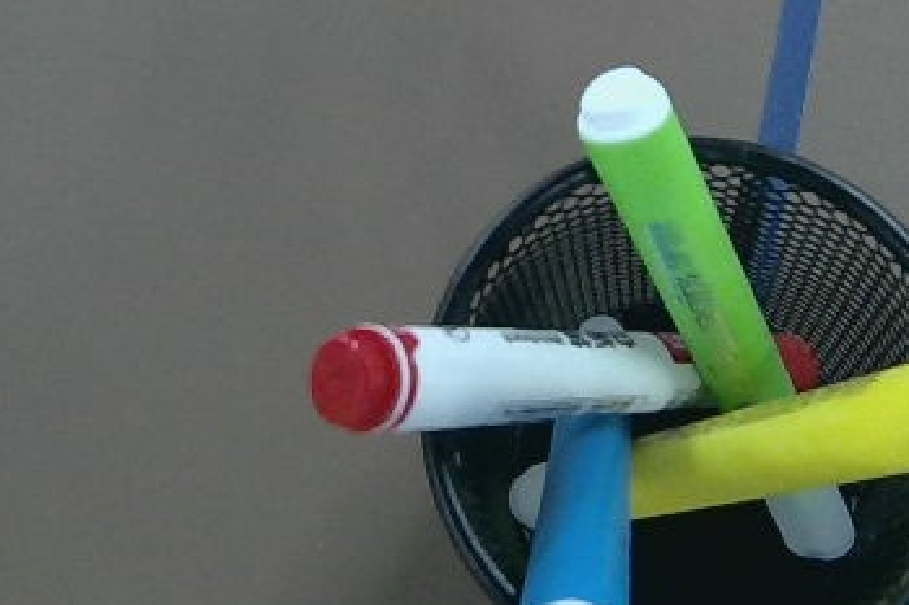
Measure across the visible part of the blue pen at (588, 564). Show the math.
Real size ≈ 1.5 cm
Endpoints: (528, 564), (627, 564)
Size in pixels = 627 − 528 = 99 px
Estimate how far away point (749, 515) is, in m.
0.272
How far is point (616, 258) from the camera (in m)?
0.253
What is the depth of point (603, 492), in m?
0.200
